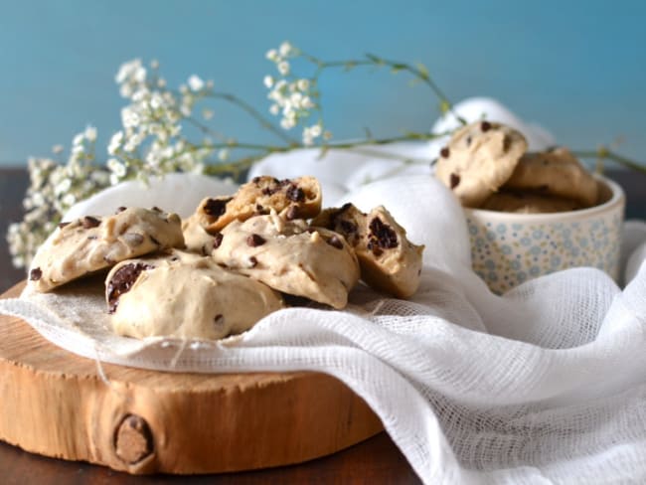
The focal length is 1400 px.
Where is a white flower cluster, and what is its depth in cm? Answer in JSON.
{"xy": [124, 152], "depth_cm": 69.3}
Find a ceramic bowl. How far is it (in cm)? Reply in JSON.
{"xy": [546, 241], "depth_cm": 66.2}
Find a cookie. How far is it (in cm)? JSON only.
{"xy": [185, 298], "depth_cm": 52.4}
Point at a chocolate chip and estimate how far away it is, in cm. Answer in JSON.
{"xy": [123, 282], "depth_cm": 54.8}
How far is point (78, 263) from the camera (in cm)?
55.7
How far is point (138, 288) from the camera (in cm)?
53.2
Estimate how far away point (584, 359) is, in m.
0.540
